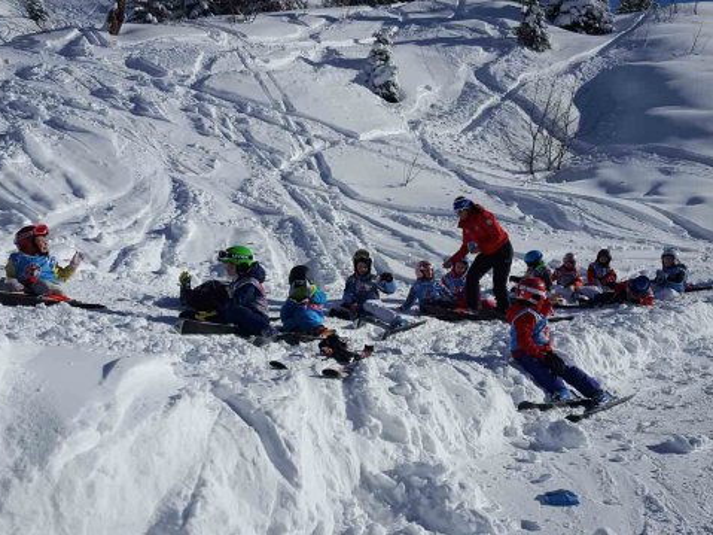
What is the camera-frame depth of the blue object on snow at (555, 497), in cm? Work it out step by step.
Opposite edges: (536, 497), (578, 498)
Actual size across the view ≈ 25.4 cm
Apparent size = √((578 - 536)² + (498 - 497)²) = 42 px
Focal length ≈ 800 px
Distance = focal length · actual size / apparent size = 800 · 25.4 / 42 = 483.8 cm
